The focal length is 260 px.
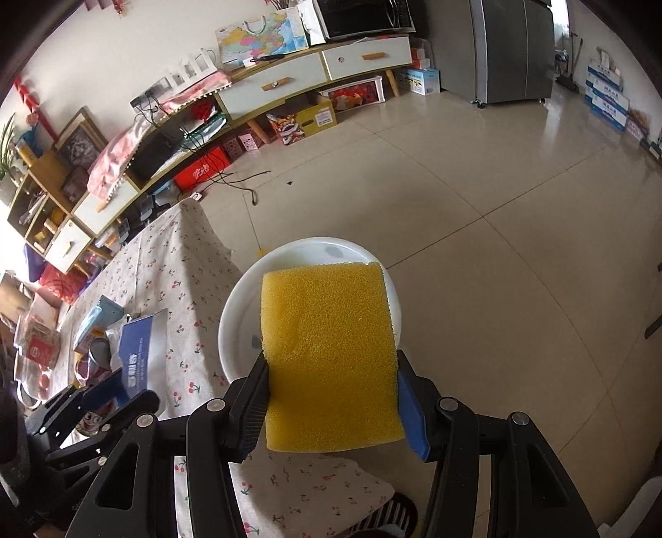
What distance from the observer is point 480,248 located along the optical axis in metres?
0.55

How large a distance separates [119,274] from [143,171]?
0.88 metres

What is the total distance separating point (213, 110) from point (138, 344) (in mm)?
1130

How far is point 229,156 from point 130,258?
936 millimetres

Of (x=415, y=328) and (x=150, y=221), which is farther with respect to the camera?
(x=150, y=221)

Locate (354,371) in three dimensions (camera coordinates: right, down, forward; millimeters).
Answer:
(9, 33, 102)

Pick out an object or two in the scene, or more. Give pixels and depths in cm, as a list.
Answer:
- box (141, 348): 15.0 cm
- basin (236, 327): 26.7 cm
- yellow sponge (327, 331): 10.8 cm

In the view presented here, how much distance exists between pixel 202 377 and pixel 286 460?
13.9 centimetres

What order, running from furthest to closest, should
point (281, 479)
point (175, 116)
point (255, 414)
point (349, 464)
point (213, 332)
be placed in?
point (175, 116), point (349, 464), point (213, 332), point (281, 479), point (255, 414)

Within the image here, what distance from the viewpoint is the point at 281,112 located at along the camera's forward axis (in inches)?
37.10

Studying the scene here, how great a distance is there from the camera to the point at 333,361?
0.341 feet

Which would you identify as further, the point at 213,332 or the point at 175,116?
the point at 175,116

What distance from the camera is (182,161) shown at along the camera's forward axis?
94.4cm

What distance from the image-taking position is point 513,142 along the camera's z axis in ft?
2.35

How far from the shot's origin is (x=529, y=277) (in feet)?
1.59

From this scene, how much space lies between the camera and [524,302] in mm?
465

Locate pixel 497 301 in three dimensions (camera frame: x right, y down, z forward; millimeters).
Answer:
(370, 21, 486)

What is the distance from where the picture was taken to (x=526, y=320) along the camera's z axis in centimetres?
44.6
